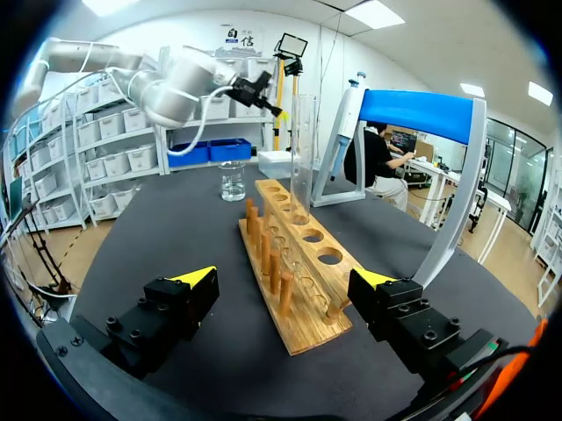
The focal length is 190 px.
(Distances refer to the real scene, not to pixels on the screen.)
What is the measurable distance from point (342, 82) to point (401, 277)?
3033 mm

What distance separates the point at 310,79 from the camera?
2161mm

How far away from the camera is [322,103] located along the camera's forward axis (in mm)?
2387

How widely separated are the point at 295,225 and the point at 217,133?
226.8 centimetres

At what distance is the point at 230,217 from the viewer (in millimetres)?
358

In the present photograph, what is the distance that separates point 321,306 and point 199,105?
1957 mm

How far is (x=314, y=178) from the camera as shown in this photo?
1.954 feet

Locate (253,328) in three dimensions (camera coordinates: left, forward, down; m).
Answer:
(0.032, 0.159, 0.128)

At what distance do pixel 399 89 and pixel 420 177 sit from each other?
1924mm

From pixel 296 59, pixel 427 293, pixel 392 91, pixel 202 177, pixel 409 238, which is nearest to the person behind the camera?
pixel 427 293

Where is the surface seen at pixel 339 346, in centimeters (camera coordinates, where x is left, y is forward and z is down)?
(-5.5, 13.9, 14.1)

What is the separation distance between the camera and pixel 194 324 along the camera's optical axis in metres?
0.064

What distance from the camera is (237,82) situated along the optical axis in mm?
388

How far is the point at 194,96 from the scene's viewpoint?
0.301m

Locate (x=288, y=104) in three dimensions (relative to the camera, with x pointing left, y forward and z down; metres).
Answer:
(-0.048, 2.189, -1.319)

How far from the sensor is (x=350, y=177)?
1.689 meters

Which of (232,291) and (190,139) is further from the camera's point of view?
(190,139)

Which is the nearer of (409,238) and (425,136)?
(409,238)

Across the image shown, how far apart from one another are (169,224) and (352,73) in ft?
10.738

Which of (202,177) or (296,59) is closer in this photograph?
(202,177)

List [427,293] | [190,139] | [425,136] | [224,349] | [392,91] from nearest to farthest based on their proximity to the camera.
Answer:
[224,349], [427,293], [392,91], [190,139], [425,136]

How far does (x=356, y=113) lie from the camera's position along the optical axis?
0.971 ft

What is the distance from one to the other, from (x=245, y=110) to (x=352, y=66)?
2.127 meters
